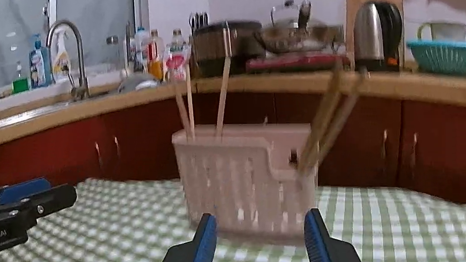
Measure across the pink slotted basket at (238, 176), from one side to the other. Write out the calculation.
True span ≈ 14.6 cm
Opposite edges: (243, 125), (245, 235)
Span in the image = sqrt((245 - 243)^2 + (235 - 125)^2) = 110 px
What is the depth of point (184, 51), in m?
1.198
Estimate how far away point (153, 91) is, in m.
0.842
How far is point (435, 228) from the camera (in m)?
0.330
